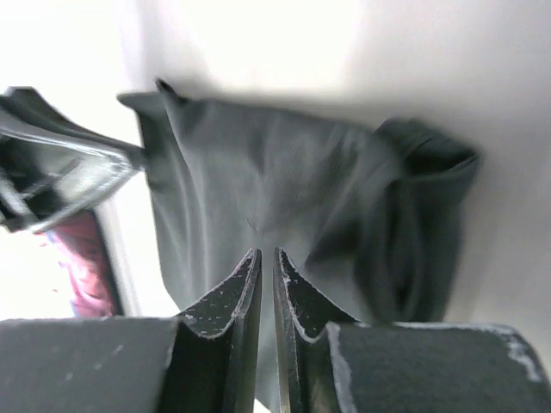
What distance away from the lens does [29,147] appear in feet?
0.723

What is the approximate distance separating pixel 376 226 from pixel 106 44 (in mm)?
347

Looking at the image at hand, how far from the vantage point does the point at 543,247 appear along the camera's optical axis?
0.101 m

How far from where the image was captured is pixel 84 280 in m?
0.648

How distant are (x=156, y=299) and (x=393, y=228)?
1.359ft

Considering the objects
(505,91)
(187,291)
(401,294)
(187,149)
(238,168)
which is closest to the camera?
(505,91)

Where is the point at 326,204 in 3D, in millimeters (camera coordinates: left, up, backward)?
(-22, 2, -145)

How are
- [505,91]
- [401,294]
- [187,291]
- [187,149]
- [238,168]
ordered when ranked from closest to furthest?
[505,91] < [401,294] < [238,168] < [187,149] < [187,291]

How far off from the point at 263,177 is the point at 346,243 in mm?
55

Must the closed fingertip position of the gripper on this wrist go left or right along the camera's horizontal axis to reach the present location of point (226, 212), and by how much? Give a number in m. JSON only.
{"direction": "left", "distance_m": 0.026}

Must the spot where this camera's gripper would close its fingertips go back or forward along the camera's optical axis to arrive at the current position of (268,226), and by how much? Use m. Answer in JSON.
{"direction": "forward", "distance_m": 0.032}

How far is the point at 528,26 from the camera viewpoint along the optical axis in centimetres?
9.1

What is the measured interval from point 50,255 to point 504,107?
775mm

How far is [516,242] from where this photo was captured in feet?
0.350

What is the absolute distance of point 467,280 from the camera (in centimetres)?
12.2

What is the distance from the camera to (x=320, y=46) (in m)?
0.144

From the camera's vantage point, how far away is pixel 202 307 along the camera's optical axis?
0.084 metres

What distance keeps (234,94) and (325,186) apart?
0.304 ft

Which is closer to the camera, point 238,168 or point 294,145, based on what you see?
point 294,145

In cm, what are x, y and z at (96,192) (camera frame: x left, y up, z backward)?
(11.8, 1.1, -22.2)

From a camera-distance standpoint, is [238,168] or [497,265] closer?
[497,265]

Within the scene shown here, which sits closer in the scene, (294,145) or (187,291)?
(294,145)

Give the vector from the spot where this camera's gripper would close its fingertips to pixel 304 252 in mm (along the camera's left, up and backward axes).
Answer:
(-18, -1, -16)

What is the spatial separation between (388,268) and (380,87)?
7.0 centimetres

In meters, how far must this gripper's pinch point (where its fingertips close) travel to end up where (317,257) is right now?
0.024

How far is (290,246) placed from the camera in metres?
0.172

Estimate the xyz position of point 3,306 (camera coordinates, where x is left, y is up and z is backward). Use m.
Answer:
(0.614, -0.219, -0.751)
